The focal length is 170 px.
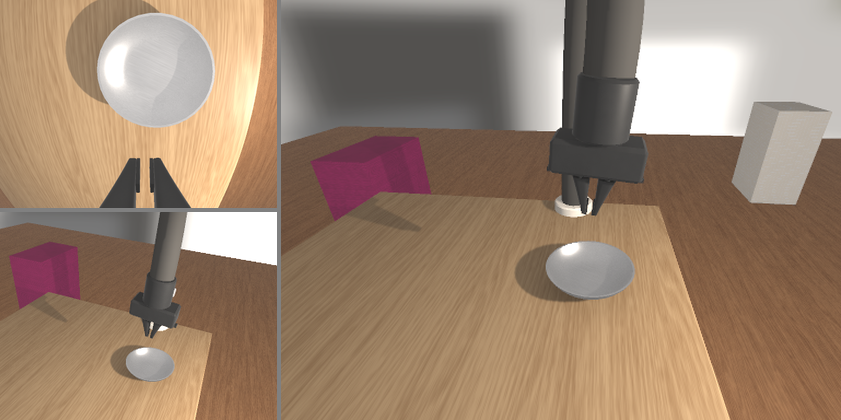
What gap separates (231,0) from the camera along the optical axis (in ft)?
0.578

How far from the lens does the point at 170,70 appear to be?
0.730 ft

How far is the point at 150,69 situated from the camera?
0.225m

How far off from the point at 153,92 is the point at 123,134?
8.7 cm

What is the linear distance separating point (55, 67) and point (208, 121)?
0.249m

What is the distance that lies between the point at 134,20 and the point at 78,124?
19.0 cm

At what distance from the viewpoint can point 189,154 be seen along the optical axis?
27.9cm

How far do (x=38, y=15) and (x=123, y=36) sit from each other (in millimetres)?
148

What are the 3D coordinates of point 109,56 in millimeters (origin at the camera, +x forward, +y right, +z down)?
(208, -37, -59)

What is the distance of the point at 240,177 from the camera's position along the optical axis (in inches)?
55.34

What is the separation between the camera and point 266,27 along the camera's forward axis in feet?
2.842

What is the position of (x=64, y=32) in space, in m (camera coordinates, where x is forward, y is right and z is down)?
(0.220, -0.108, -0.102)

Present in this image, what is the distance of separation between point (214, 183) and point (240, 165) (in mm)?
1357

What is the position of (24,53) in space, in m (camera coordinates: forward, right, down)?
(0.240, -0.192, -0.082)

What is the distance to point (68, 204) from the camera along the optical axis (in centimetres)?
40.2

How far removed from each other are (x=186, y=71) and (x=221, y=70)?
51 millimetres

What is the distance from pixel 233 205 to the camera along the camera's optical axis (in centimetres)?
160.6

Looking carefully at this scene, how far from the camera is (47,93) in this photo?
0.867 ft
